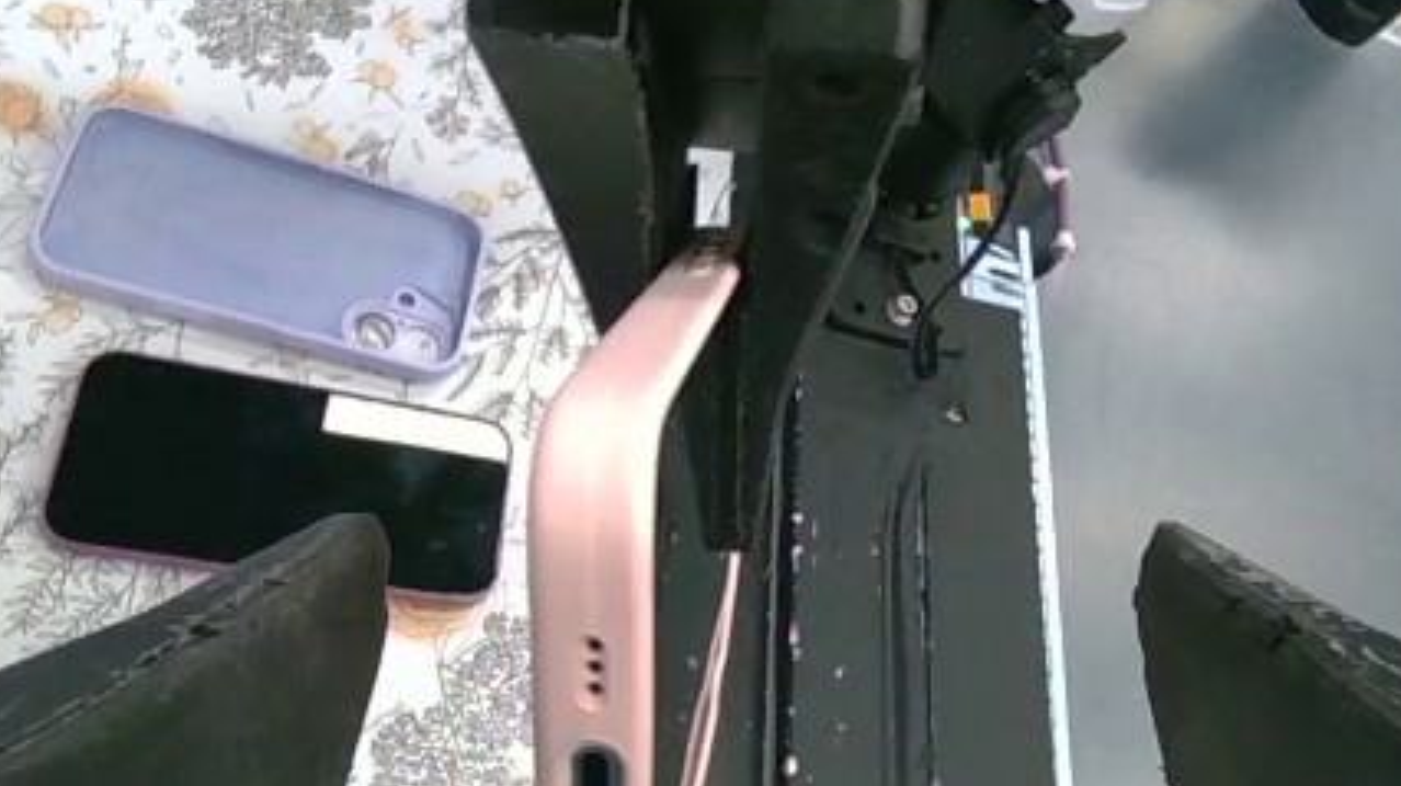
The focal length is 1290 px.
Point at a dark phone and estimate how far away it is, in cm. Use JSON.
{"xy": [277, 471], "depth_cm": 43.7}
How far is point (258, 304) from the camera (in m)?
0.464
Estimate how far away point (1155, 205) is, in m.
0.707
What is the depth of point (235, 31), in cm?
51.1
